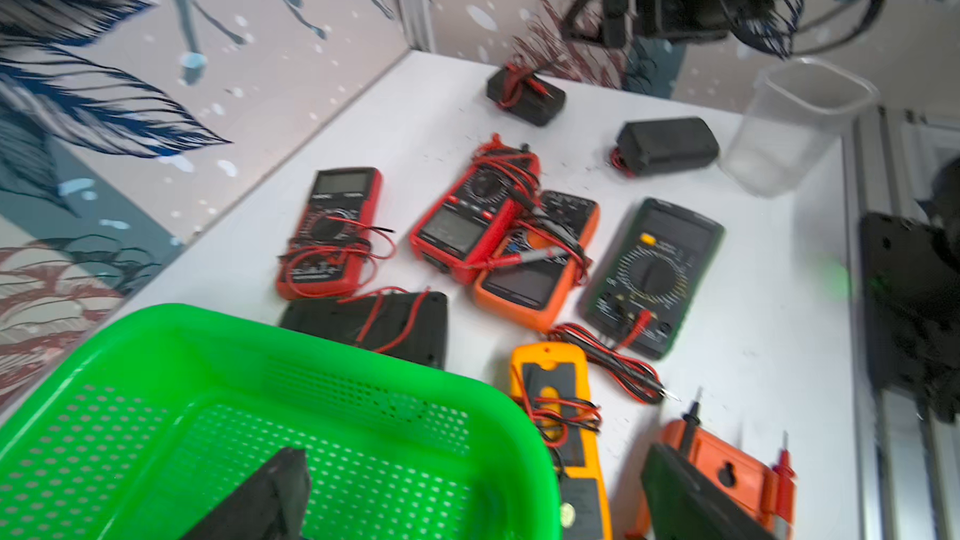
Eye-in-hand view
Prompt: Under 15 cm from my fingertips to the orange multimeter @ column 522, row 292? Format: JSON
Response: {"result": false}

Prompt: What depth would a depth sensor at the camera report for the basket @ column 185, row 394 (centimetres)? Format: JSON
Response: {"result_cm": 32.9}

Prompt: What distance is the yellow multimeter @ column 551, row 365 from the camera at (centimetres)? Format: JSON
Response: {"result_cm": 29.3}

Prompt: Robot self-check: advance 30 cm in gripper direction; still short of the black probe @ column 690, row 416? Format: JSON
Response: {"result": false}

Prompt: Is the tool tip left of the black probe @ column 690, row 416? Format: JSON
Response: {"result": true}

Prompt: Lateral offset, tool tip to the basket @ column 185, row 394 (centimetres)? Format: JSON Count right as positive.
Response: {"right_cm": -26.6}

